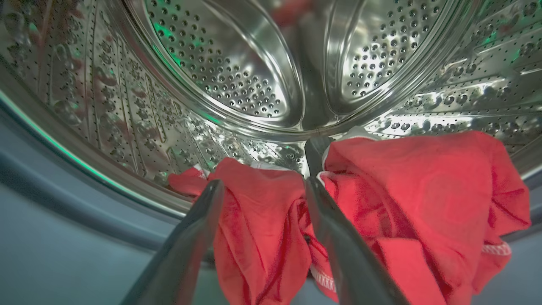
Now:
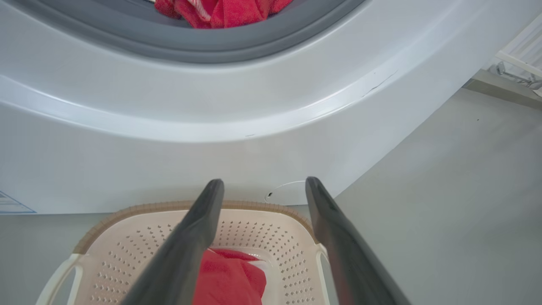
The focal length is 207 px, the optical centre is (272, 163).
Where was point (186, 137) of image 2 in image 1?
out of view
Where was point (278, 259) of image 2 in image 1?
out of view
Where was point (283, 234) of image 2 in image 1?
out of view
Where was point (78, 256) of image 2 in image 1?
out of view
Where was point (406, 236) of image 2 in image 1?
out of view
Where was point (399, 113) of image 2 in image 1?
out of view
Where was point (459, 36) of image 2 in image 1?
out of view
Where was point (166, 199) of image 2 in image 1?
out of view
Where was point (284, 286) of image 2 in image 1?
out of view
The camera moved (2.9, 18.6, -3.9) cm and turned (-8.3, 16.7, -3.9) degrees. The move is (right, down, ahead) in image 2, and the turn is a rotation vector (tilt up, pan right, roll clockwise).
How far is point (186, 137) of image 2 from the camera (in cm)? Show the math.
Same point in image 1: out of view, so can't triangulate
Depth by eye: about 21.9 cm
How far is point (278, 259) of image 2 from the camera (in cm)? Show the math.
Same point in image 1: out of view, so can't triangulate
Depth by eye: about 36.8 cm
